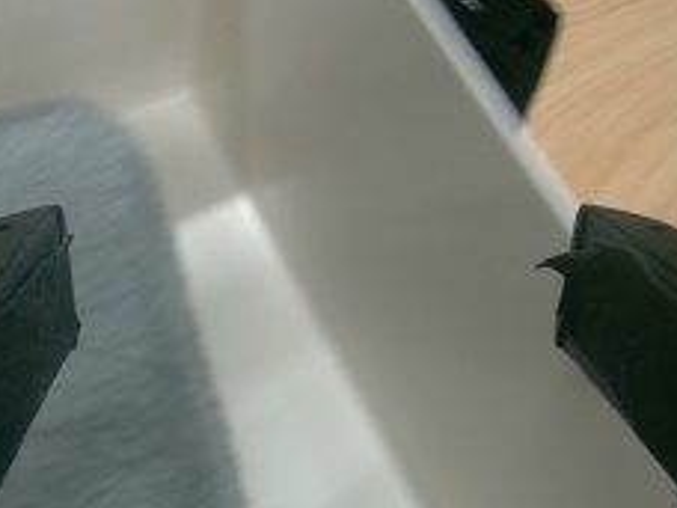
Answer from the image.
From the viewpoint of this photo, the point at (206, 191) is 26 cm away.
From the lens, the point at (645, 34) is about 38 cm away.
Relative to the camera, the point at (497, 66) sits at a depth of 32 cm.
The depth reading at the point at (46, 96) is 23 cm.
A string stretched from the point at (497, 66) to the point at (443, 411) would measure 18 cm.
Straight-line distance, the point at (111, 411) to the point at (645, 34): 35 cm.
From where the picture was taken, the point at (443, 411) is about 21 cm away.
